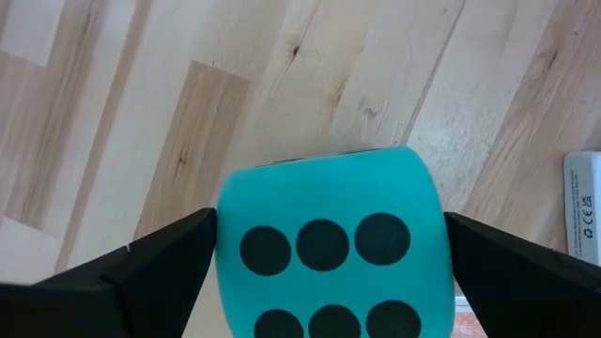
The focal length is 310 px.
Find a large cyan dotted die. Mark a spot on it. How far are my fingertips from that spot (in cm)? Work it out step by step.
Where the fingertips would meet: pixel (330, 222), depth ≈ 10.9 cm
Large cyan dotted die: pixel (332, 253), depth ≈ 9.9 cm
Forward = object depth − fingertip depth = 9.9 − 10.9 = -1.0 cm
Right of the fingertips ≈ 0.0 cm
Down from the fingertips ≈ 0.9 cm
Straight-line distance = √(forward² + right² + down²) = √((-1.0)² + 0.0² + 0.9²) = 1.3 cm
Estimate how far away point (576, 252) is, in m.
0.160
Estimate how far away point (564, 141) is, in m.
0.163
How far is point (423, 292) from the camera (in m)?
0.095
